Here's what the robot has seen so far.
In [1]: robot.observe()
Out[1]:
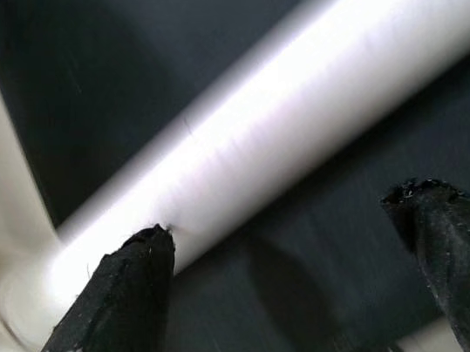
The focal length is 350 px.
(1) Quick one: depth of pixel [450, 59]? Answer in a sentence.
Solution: Seen from the camera, pixel [450, 59] lies at a depth of 9.9 cm.
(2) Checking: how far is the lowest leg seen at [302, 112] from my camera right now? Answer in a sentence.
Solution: The camera sees the lowest leg seen at [302, 112] at a depth of 10.4 cm.
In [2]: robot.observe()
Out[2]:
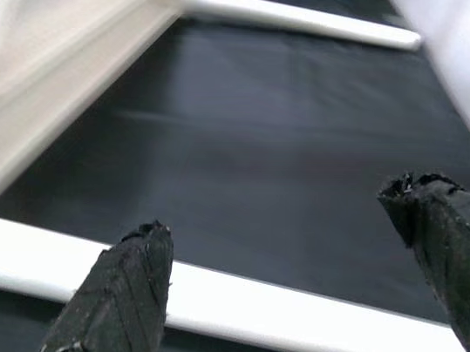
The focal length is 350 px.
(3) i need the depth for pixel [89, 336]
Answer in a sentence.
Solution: Pixel [89, 336] has a depth from the camera of 6.2 cm.
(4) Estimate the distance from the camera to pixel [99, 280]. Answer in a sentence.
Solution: The z-distance from the camera to pixel [99, 280] is 7.3 cm.
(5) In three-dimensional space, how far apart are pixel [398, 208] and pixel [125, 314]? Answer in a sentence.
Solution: The estimated distance from pixel [125, 314] to pixel [398, 208] is 6.9 cm.
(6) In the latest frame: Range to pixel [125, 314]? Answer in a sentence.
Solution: Seen from the camera, pixel [125, 314] lies at a depth of 7.3 cm.
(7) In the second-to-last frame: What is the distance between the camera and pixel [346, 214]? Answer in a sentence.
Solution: Along the camera's viewing axis, pixel [346, 214] is 12.2 cm out.
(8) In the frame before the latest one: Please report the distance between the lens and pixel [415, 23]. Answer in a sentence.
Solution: The distance between the lens and pixel [415, 23] is 9.2 cm.
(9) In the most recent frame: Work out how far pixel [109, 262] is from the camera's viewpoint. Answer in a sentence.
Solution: The camera sees pixel [109, 262] at a depth of 7.9 cm.
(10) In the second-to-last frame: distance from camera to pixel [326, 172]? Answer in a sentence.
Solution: The distance from the camera to pixel [326, 172] comes out to 12.5 cm.
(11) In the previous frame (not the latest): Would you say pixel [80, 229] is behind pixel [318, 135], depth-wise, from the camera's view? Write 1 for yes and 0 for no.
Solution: 1
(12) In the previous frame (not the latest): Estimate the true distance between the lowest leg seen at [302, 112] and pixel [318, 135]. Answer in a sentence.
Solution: distance from the lowest leg seen at [302, 112] to pixel [318, 135] is roughly 0.9 cm
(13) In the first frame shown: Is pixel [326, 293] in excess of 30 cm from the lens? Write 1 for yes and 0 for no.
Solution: 0
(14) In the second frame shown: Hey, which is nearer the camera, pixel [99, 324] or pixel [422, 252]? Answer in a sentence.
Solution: Between pixel [99, 324] and pixel [422, 252], the one that comes first in depth is pixel [99, 324].
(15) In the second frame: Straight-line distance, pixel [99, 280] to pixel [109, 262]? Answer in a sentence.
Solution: In the real scene, pixel [99, 280] and pixel [109, 262] are separated by 0.6 cm, point to point.
